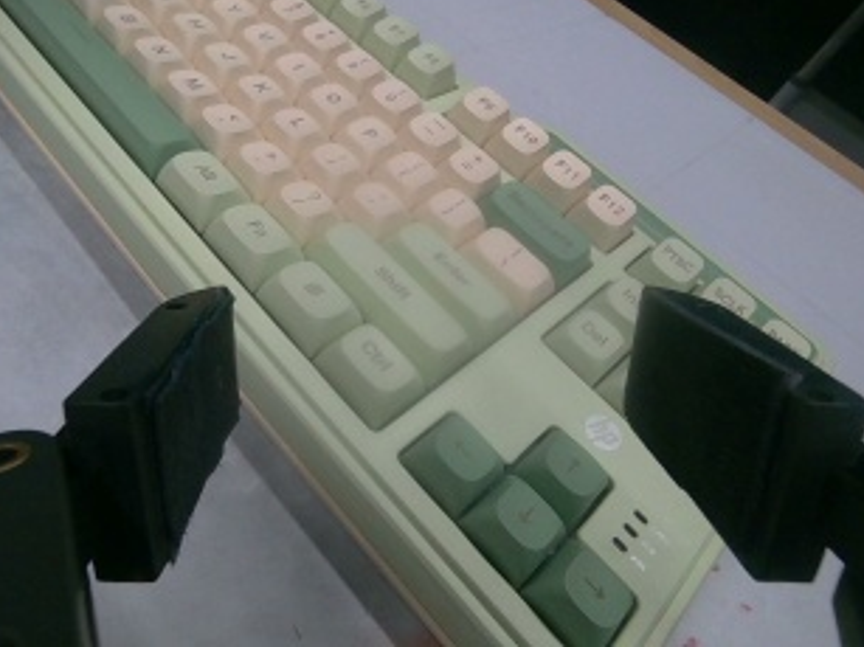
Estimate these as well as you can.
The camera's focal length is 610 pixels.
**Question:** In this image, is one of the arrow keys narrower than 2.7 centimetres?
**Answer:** yes

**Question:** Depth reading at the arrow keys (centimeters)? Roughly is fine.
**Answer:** Depth: 13 centimetres.

